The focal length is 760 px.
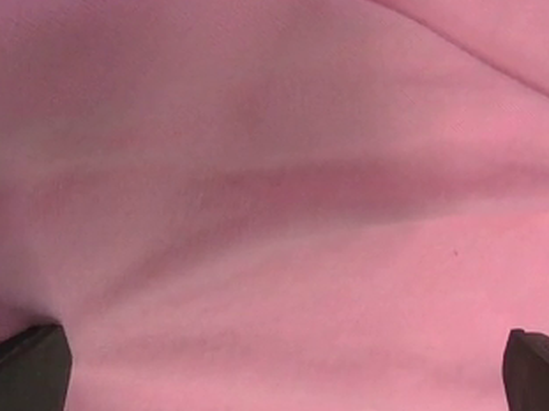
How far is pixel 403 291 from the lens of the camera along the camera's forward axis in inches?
7.51

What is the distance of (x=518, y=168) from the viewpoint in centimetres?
18.1

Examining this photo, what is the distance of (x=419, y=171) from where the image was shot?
6.62 inches

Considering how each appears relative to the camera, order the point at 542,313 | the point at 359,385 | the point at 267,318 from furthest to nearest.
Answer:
the point at 542,313 → the point at 359,385 → the point at 267,318

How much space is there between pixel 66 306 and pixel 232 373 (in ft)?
0.153

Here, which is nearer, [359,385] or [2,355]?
[2,355]

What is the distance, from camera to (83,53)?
0.122 metres

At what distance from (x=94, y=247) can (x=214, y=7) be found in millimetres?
49

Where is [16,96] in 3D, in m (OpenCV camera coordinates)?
(-0.040, -0.017, 0.121)

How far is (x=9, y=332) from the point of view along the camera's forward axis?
0.469ft

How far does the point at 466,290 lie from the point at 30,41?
0.132 metres

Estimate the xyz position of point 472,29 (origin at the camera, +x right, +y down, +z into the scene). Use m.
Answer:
(0.041, -0.036, 0.157)

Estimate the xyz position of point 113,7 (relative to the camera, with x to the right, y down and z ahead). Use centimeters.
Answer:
(-2.5, -3.0, 12.0)

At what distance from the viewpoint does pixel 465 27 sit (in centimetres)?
15.5

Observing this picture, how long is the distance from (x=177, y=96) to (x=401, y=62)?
0.046m

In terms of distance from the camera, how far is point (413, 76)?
6.06 inches

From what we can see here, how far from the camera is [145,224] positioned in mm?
144

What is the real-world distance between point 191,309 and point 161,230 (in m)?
0.023

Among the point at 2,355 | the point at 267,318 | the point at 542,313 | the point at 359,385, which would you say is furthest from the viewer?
the point at 542,313

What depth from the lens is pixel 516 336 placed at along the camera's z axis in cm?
13.9

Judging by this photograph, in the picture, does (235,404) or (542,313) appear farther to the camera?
(542,313)

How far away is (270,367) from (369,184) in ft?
0.167

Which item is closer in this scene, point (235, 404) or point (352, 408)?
point (235, 404)
